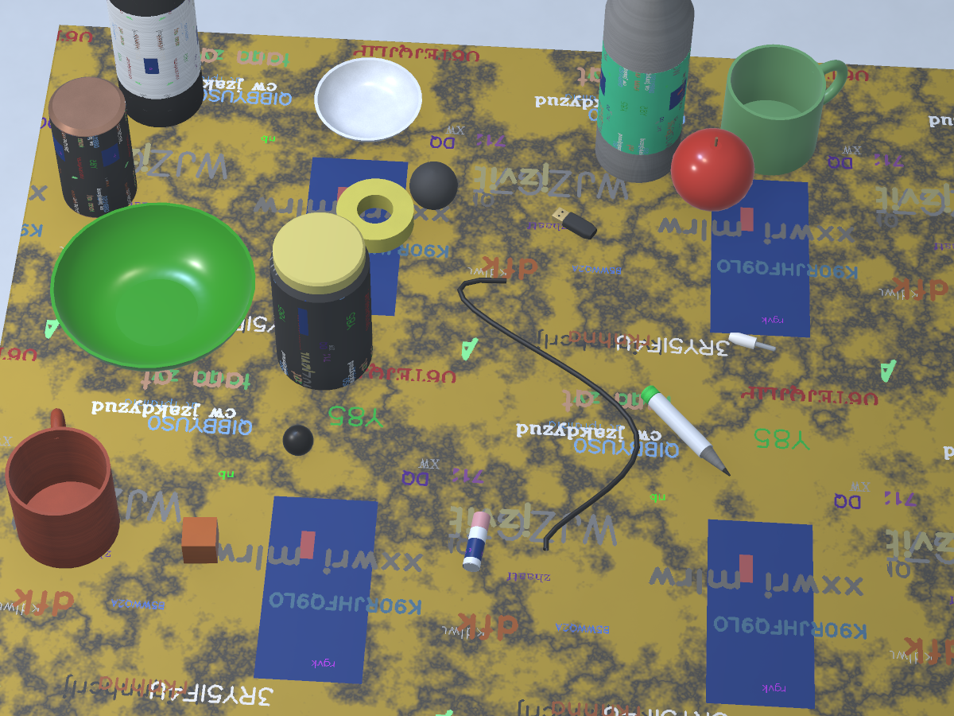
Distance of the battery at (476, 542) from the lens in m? 2.32 m.
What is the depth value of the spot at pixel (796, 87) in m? 2.57 m.
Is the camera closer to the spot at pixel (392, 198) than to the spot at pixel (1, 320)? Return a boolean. True
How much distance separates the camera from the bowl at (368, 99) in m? 2.59 m.
